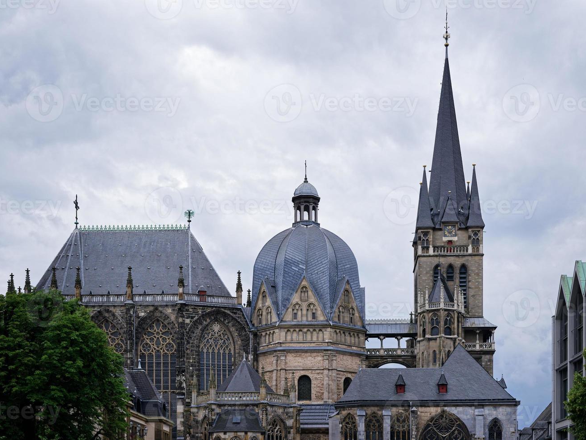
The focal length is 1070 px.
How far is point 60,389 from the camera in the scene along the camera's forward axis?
6083 cm

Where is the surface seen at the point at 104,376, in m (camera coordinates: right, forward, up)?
(-11.37, 64.62, -9.41)

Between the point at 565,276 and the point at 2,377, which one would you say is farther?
the point at 565,276

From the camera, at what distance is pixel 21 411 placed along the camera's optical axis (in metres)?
60.4

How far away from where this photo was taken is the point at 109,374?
65428mm

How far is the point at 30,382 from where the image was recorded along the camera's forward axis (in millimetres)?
59644

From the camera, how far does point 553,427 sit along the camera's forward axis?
235ft

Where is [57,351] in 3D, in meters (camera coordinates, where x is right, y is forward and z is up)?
(-13.44, 61.11, -7.51)

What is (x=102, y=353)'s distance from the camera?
213 feet

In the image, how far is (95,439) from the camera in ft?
214

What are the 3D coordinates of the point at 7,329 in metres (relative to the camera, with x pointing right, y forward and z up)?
(-16.41, 61.58, -6.28)

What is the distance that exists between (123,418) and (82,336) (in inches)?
296

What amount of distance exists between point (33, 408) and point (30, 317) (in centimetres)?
540

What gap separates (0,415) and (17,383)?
199 centimetres

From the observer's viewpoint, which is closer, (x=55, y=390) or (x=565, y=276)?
(x=55, y=390)

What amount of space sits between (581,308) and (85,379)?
31054 mm

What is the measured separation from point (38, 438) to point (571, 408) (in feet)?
96.0

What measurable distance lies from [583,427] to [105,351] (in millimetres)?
28350

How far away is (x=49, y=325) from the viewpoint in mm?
62519

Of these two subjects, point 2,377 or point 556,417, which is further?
point 556,417

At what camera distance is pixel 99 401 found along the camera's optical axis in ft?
207
